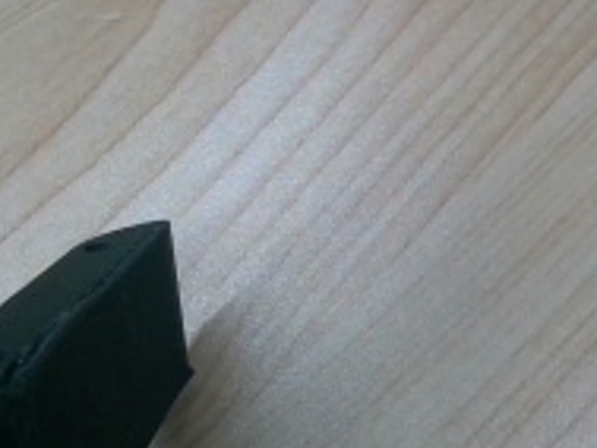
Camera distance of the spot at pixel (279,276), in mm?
107 mm
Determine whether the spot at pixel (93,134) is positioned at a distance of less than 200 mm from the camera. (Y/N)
Y
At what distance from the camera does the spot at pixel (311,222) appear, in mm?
111 mm
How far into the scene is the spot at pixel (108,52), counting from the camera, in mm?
134 mm
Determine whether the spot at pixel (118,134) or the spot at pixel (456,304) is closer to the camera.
The spot at pixel (456,304)
